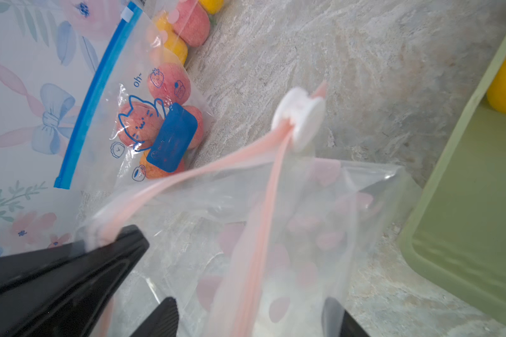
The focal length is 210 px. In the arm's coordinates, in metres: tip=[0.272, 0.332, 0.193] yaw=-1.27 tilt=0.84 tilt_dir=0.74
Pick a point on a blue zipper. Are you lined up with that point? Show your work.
Blue zipper: at (92, 99)
Spot straight below the gripper: (317, 275)
Offset right in the image ≈ -0.230 m
Offset up in the image ≈ 0.192 m
Image right, in the arm's axes = (cos(yaw), sin(yaw)) = (cos(-1.27), sin(-1.27)) = (0.296, -0.955)
Image up, in the arm's axes = (-sin(yaw), cos(yaw)) = (0.955, 0.296)
Move = offset right × image right + offset up × image up = -0.230 × (0.296, -0.955) + 0.192 × (0.955, 0.296) = (0.115, 0.276) m
New position = tip + move = (0.272, 0.332) + (0.115, 0.276) = (0.387, 0.608) m
Length of the move = √(0.115² + 0.276²) = 0.299 m
Lined up (within 0.02 m)? 0.299 ≥ 0.02, so no
